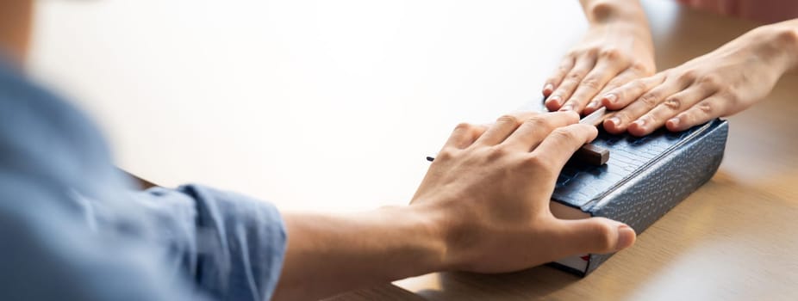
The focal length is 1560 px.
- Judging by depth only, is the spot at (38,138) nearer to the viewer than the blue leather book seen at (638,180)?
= Yes
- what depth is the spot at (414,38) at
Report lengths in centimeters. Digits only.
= 168.8
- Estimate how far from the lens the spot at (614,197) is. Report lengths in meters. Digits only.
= 1.203
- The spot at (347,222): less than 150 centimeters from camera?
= Yes
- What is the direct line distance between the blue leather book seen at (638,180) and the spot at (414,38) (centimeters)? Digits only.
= 50.8
